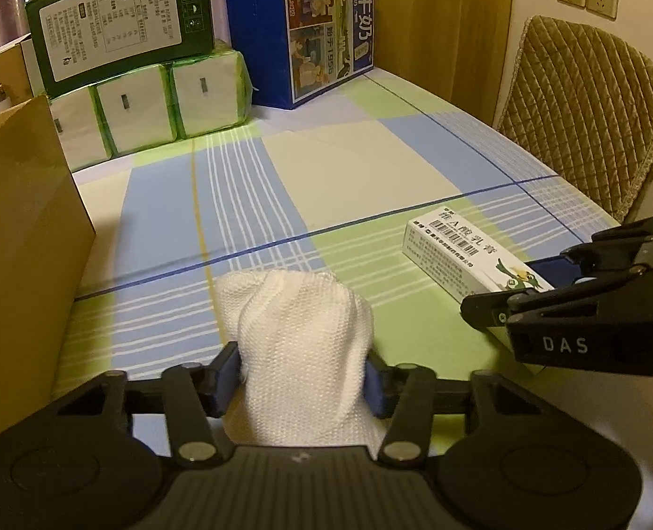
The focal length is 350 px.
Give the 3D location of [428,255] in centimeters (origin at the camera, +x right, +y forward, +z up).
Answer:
(6.6, 22.1, 0.6)

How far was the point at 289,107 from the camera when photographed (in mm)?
426

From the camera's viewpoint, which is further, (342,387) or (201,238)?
(201,238)

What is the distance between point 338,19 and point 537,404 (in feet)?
1.768

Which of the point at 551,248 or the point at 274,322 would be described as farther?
the point at 551,248

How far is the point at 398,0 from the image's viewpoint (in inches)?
21.94

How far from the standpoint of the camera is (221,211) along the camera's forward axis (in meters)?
0.271

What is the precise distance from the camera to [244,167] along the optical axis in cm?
32.0

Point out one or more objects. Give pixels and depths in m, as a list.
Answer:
- blue milk carton [324,29]: 0.412 m
- open brown cardboard box [4,250]: 0.121 m
- green carton [122,29]: 0.258 m
- quilted chair [587,132]: 0.576 m

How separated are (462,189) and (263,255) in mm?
192

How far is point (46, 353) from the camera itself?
15.0 centimetres

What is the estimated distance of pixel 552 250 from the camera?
0.809 feet

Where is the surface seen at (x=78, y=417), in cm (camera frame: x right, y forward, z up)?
(-5.4, 5.7, -3.4)

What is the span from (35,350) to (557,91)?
0.960m

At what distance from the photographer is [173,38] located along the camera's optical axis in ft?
0.957

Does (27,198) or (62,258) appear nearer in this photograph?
(27,198)

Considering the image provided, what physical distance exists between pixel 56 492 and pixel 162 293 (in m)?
0.186

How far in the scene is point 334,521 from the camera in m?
0.044
